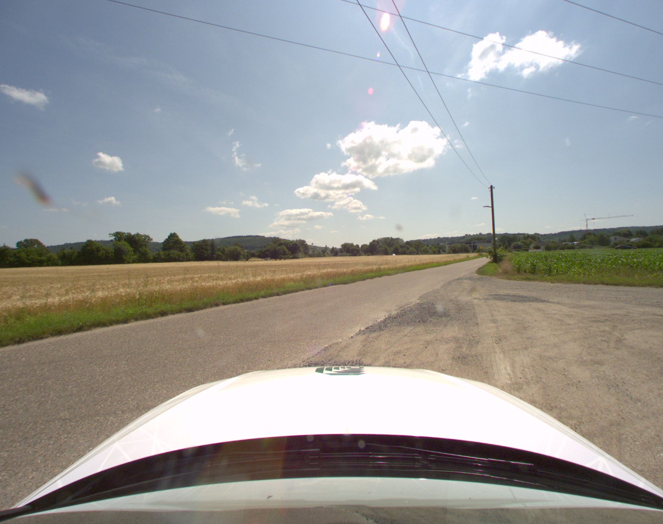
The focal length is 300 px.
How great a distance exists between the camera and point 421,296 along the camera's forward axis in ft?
32.9

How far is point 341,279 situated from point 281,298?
5.66 metres

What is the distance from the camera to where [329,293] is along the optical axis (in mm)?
10998

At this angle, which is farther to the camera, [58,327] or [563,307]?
[563,307]

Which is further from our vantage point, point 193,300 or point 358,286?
point 358,286

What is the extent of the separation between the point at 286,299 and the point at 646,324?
8.69m

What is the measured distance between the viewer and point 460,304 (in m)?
7.98

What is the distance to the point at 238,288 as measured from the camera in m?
11.4

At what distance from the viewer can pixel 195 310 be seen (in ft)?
26.5

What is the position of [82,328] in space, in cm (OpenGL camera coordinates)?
(-499, -132, -608)

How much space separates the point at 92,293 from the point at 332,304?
643 centimetres

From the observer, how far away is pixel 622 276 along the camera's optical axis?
12.0 m

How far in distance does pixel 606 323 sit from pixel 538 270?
13.4 meters

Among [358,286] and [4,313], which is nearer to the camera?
[4,313]

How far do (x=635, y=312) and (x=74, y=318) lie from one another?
481 inches

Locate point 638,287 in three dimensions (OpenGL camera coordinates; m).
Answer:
(10.51, -0.87, -10.06)

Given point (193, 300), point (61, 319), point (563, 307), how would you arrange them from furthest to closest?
1. point (193, 300)
2. point (563, 307)
3. point (61, 319)

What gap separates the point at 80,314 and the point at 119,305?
1684mm

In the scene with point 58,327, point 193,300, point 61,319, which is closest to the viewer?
point 58,327

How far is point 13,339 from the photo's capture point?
5.25 metres

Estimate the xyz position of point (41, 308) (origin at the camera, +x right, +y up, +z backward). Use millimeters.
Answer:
(-6730, -1066, -7031)

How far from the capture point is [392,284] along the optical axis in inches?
534

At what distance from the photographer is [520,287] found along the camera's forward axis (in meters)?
11.6
